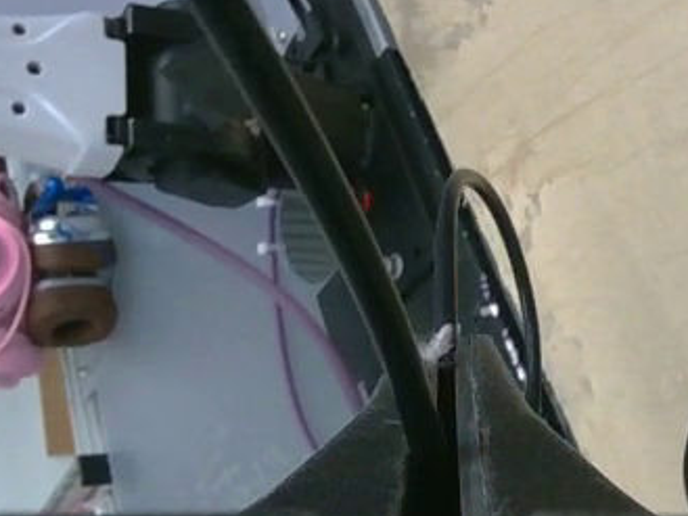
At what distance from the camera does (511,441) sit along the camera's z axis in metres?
0.096

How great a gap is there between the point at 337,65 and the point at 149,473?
405 mm

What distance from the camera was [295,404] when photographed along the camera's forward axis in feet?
1.866

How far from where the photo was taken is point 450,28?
0.467 m

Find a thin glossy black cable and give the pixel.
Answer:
[256, 78]

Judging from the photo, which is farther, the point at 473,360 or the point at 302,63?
the point at 302,63

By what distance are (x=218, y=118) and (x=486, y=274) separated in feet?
0.474

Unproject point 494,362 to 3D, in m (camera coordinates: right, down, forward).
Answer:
(0.022, 0.015, 0.129)

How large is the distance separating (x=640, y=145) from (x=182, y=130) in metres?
0.201

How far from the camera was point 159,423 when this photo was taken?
753 millimetres

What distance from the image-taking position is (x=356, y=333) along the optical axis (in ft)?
1.695

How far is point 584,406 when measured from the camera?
1.243 ft

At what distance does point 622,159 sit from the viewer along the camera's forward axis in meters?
0.365

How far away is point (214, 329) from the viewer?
67.6cm

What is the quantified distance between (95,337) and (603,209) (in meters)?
0.577

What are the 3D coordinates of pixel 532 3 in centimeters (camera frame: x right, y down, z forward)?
(8.8, -11.9, 41.6)

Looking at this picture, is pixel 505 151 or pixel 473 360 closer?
pixel 473 360
